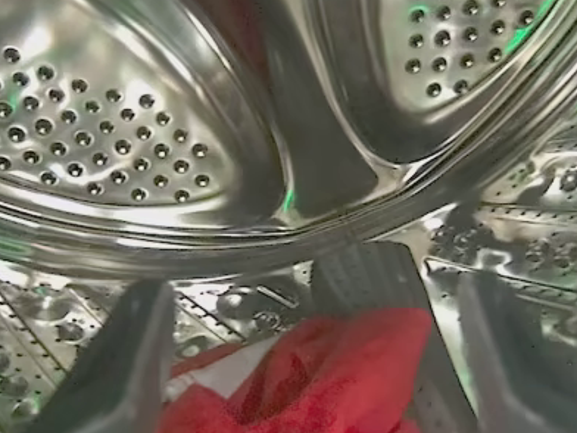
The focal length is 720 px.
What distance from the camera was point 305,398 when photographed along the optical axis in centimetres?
26.0

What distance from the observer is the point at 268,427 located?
255 mm

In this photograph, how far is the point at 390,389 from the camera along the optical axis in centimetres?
25.8

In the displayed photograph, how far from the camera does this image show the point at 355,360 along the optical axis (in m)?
0.271
